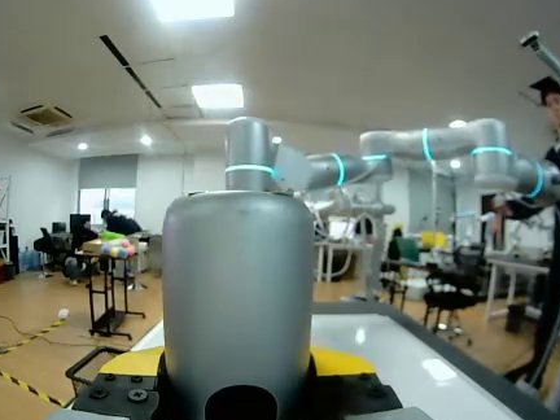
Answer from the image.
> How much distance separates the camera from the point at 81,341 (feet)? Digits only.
5.2
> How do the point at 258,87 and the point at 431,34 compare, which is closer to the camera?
point at 431,34
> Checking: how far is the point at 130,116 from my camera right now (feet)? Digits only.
11.4
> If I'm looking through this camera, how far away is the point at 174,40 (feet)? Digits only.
6.6
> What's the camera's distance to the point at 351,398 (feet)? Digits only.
0.2
